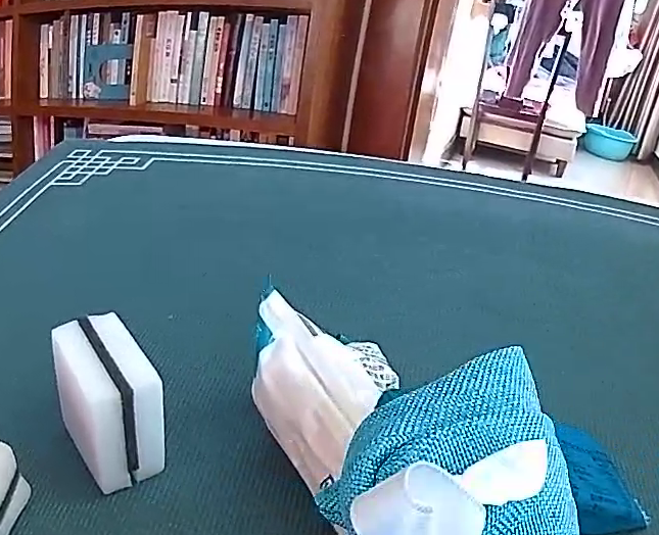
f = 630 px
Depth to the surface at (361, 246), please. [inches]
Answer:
15.4 in
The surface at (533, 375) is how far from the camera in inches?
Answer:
11.4 in
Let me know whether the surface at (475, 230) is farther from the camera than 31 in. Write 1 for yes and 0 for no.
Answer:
0
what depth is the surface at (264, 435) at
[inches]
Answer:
9.7 in
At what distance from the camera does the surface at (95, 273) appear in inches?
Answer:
13.9 in
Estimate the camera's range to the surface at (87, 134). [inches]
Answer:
58.0 in
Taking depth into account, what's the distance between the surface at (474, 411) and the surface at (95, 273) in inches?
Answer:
11.3 in
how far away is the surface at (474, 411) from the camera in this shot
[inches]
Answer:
4.8 in
